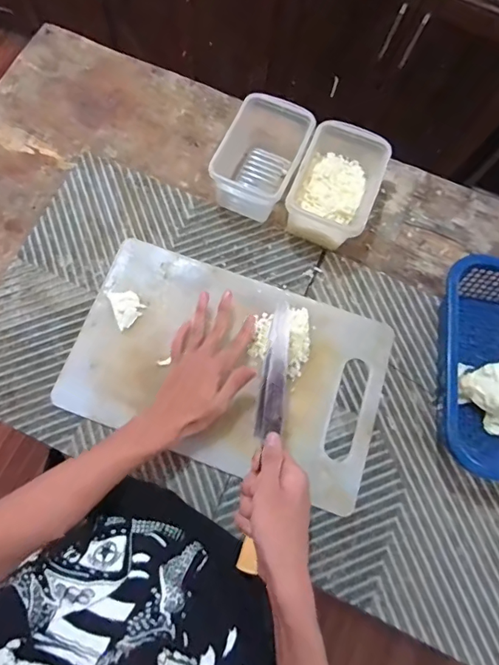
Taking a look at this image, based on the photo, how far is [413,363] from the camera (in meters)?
0.625

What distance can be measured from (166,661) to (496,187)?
1.416 m

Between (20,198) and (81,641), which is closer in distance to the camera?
(81,641)

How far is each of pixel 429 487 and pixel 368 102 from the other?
3.559 ft

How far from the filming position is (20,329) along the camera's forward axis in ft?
1.945

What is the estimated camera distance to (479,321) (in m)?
0.651

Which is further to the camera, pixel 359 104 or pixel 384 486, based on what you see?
pixel 359 104

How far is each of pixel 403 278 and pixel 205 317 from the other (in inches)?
11.66

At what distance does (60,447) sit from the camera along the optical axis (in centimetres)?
56.5

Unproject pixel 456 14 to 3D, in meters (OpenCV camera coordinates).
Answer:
(0.454, -0.699, 0.959)

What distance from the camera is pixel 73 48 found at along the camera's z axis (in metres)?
0.701

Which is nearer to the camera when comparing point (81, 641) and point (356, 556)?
point (81, 641)

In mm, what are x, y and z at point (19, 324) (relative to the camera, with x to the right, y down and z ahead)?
(-314, -11, 594)

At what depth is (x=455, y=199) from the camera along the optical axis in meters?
0.697

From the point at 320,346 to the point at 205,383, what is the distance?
0.171 meters

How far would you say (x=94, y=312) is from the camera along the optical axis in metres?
0.601

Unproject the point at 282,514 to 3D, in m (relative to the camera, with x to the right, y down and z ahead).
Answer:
(0.030, 0.172, 0.453)

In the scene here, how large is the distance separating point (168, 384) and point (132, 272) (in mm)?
177

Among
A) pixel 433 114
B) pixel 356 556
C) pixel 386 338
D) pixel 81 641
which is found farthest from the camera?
pixel 433 114

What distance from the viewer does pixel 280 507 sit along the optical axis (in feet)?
1.496

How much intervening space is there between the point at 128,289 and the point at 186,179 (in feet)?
0.654

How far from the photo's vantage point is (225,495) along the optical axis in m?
0.573

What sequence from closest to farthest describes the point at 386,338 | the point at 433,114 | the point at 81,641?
1. the point at 81,641
2. the point at 386,338
3. the point at 433,114
